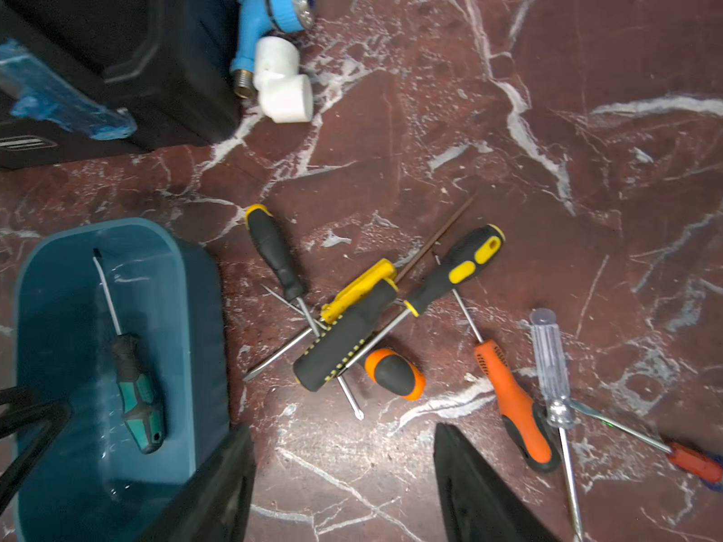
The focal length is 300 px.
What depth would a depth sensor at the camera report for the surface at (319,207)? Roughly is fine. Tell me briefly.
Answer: About 0.27 m from the camera.
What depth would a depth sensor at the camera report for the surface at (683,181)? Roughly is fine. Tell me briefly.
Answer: About 0.23 m from the camera.
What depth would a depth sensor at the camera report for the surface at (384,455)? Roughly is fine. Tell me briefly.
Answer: About 0.25 m from the camera.
